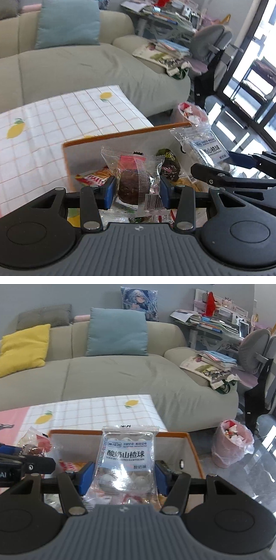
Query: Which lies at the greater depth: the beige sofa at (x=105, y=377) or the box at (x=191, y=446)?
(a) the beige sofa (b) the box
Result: (a)
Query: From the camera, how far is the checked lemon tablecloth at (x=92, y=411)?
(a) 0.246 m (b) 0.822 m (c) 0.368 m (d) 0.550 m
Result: (d)
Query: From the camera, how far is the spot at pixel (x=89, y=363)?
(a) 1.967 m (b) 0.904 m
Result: (b)
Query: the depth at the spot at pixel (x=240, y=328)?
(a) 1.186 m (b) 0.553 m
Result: (a)
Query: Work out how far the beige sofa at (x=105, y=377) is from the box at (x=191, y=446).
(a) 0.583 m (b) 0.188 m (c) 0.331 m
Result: (a)
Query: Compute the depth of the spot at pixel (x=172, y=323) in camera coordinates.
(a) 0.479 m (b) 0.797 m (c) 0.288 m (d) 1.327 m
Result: (d)
